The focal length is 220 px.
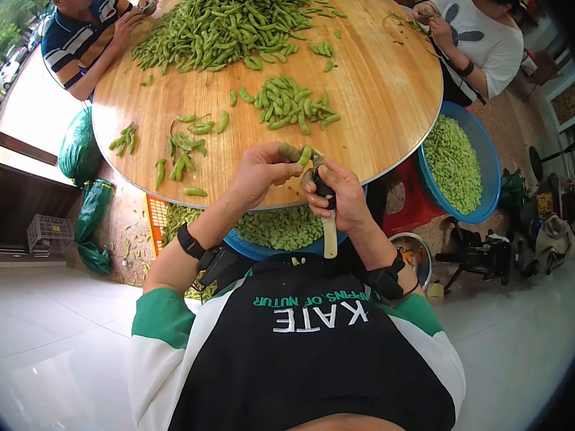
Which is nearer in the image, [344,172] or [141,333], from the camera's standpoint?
[141,333]

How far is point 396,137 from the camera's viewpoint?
16.17 inches

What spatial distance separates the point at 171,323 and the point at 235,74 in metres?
0.51

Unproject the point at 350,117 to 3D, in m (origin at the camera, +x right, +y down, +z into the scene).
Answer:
(0.134, -0.201, 0.416)

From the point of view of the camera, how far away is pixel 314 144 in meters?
0.41

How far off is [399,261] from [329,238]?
13.4cm

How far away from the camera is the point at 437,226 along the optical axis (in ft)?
3.83

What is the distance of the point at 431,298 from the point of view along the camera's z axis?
104.5 centimetres

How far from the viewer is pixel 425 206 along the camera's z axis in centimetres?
67.2

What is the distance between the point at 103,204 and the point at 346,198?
1.63 metres

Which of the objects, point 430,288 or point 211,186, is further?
point 430,288

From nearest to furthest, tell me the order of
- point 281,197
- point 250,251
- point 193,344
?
point 193,344
point 281,197
point 250,251

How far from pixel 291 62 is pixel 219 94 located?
0.19 meters

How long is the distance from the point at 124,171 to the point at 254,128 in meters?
0.32

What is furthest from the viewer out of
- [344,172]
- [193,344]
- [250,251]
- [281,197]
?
[250,251]

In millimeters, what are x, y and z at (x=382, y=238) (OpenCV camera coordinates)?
(157, 39, 340)

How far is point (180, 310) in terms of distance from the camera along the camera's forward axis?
0.27 m

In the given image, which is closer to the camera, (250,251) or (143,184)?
(143,184)

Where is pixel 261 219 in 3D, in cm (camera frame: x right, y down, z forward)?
(-6.8, 1.1, 57.8)

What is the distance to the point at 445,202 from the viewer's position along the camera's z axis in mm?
539

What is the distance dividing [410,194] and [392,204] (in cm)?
47.2

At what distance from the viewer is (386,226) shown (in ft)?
3.29

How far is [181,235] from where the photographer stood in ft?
1.03
